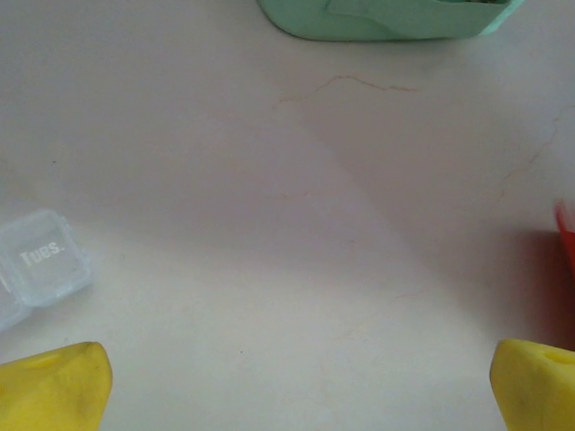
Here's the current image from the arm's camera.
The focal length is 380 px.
the spot at pixel (494, 79) distance from viewpoint: 342 mm
more remote of the spot at pixel (109, 227) and the spot at pixel (106, 391): the spot at pixel (109, 227)
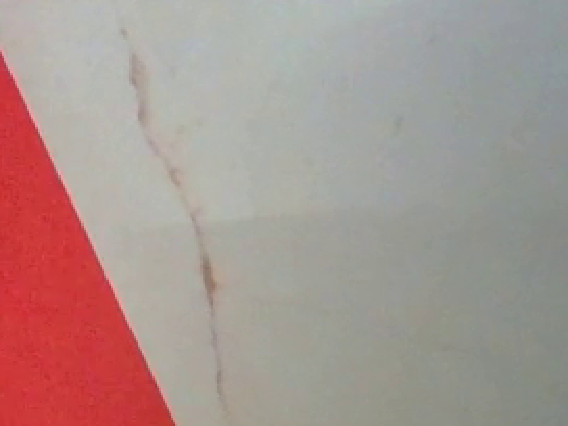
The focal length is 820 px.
the spot at pixel (318, 49) distance from viewpoint: 55 mm
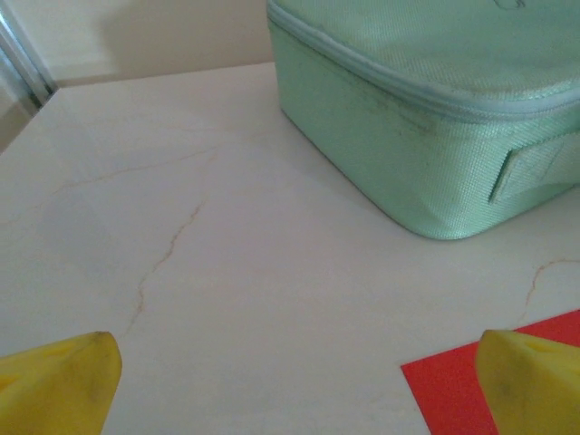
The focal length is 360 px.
the spot at pixel (175, 67) distance from viewpoint: 434 mm
